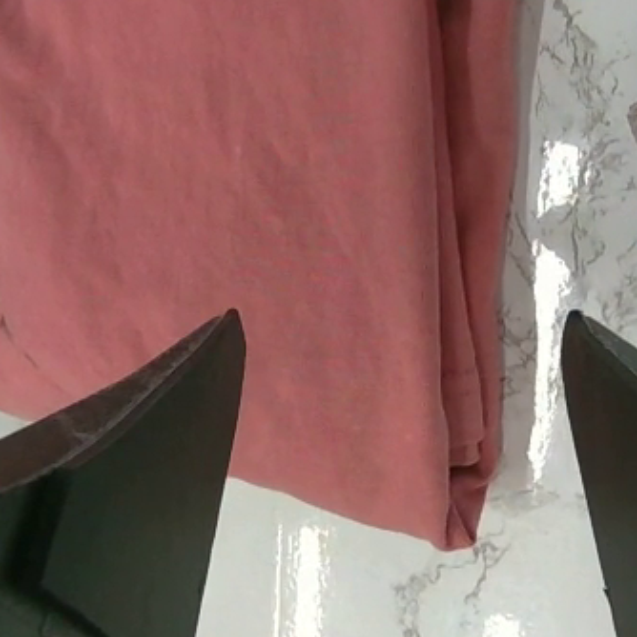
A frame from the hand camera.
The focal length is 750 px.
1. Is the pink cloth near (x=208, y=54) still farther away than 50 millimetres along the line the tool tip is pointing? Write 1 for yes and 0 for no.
1
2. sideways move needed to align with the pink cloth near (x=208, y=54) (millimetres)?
With respect to the gripper tips, the lateral displacement of the pink cloth near (x=208, y=54) is 57 millimetres left.
